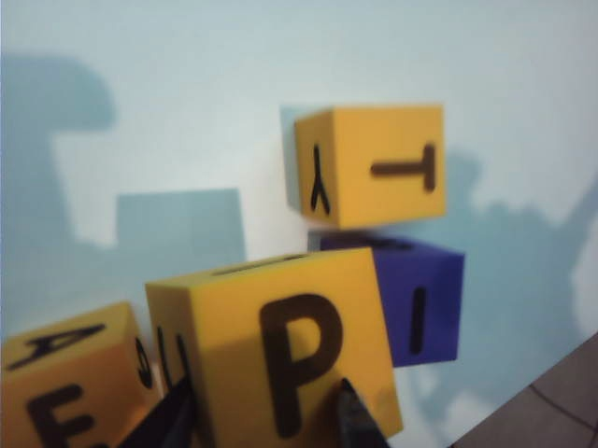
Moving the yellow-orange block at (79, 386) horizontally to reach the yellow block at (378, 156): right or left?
Right.
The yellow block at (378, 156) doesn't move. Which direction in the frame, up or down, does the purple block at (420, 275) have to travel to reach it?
Up.
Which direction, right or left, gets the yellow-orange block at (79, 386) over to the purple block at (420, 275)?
Right.
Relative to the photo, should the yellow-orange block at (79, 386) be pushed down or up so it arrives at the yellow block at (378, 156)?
Up.
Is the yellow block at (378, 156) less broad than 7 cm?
Yes.
